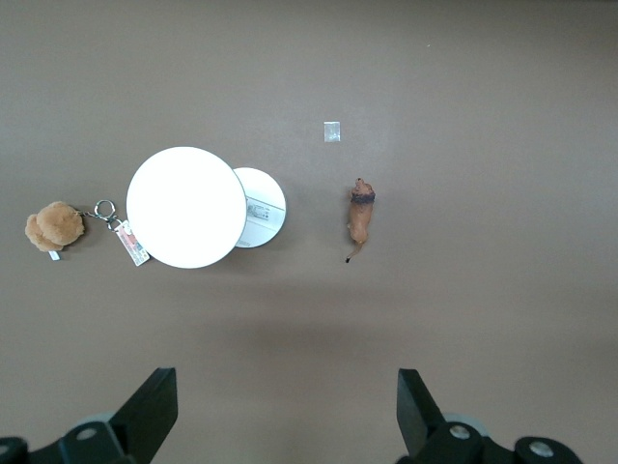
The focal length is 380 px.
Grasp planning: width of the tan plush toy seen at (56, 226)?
77 millimetres, roughly.
